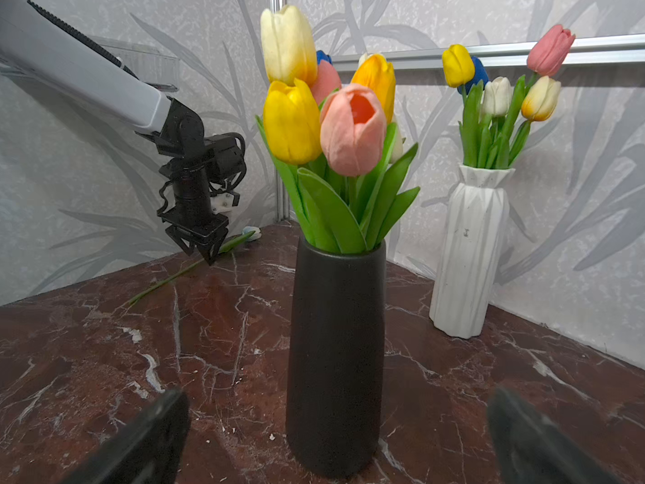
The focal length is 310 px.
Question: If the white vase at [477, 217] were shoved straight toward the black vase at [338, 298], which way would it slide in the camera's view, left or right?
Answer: left

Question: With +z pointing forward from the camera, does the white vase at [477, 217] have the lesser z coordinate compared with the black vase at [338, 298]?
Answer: no

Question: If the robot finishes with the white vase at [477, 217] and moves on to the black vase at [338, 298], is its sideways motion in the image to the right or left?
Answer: left

